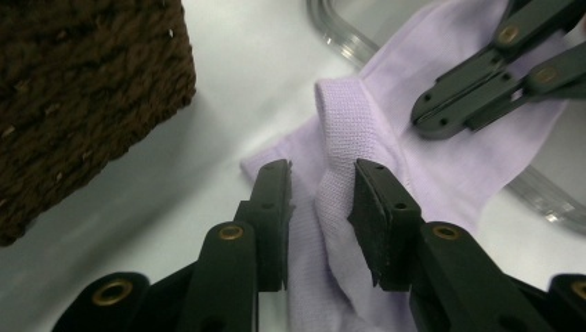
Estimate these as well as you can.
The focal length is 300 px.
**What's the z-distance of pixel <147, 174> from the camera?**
0.118 m

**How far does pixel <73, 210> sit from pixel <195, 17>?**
0.105 m

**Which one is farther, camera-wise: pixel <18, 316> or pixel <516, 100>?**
Pixel <516, 100>

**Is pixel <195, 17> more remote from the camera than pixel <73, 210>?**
Yes

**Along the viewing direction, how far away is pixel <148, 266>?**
0.107 m

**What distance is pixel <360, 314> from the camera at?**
0.097 m

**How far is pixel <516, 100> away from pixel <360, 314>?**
0.108 m

